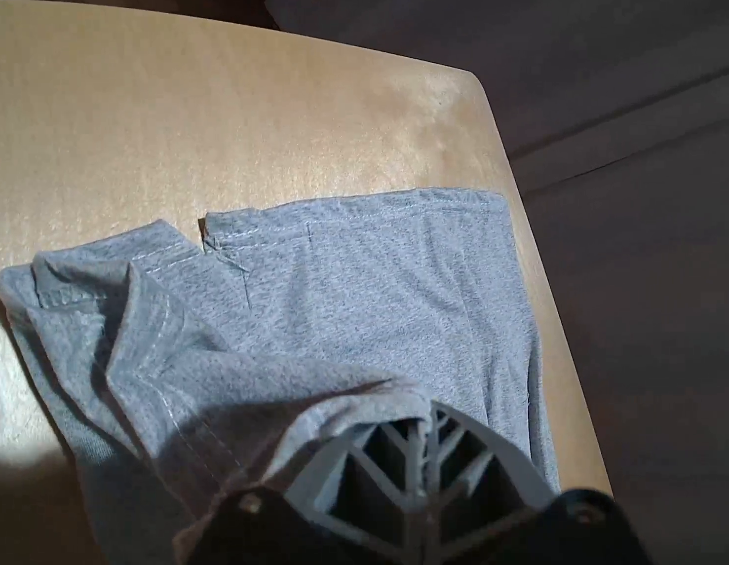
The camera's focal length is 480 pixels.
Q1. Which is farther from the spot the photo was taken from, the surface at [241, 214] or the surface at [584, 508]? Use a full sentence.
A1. Comparing how far the surface at [241, 214] and the surface at [584, 508] are from the camera, the farther is the surface at [241, 214].

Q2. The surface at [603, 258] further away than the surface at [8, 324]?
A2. yes

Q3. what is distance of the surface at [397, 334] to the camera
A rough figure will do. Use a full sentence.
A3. Looking through the camera, the surface at [397, 334] is about 11 in away.

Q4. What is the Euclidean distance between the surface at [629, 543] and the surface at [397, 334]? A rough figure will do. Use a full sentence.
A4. The vector from the surface at [629, 543] to the surface at [397, 334] has a length of 8 in.

